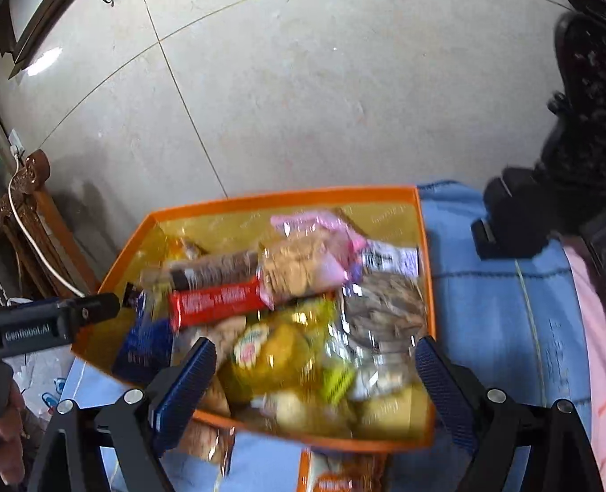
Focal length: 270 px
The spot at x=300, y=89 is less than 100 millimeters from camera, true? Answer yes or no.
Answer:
No.
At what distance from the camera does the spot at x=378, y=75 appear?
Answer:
25.2 centimeters.
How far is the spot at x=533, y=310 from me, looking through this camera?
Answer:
21.7 centimeters.
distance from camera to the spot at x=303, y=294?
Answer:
20.5 centimeters.
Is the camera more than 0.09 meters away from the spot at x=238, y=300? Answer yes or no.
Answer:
Yes.
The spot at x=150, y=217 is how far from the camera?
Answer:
32.8 centimeters.
